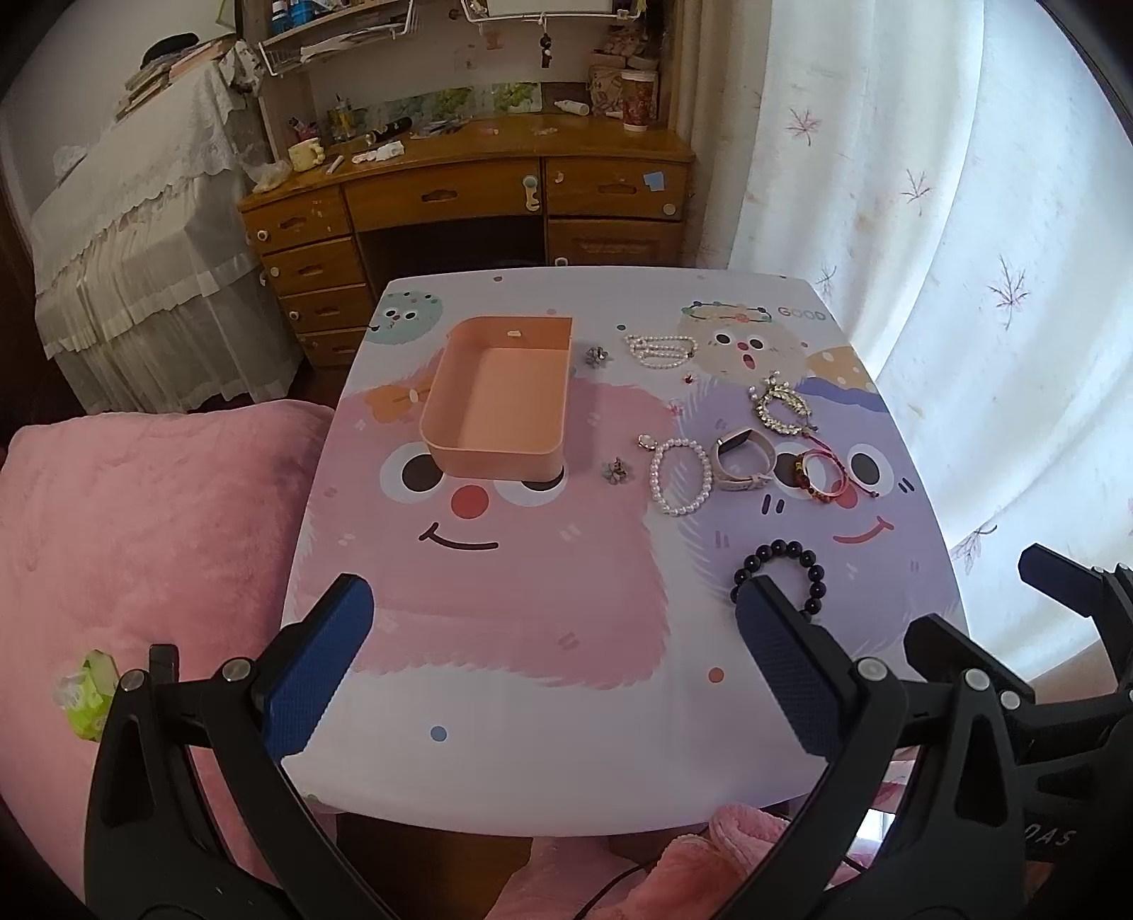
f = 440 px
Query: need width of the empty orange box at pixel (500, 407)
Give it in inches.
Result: 5.5 inches, roughly.
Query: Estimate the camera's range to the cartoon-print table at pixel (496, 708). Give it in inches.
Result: The depth is 11.1 inches.
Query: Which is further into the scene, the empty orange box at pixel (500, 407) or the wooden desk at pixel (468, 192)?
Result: The wooden desk.
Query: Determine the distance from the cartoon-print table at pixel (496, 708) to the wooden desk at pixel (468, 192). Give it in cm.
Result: Approximately 102.4 centimeters.
